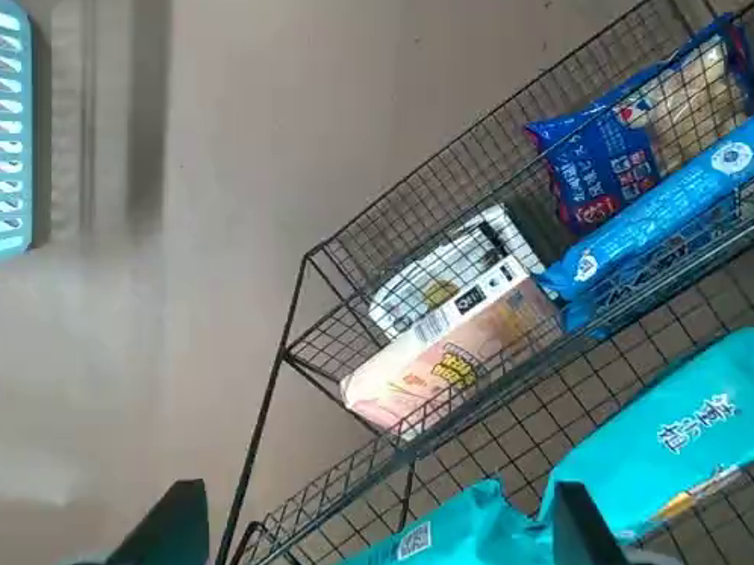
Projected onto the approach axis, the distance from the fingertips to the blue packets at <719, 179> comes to 0.215 meters.
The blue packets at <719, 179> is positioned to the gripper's right.
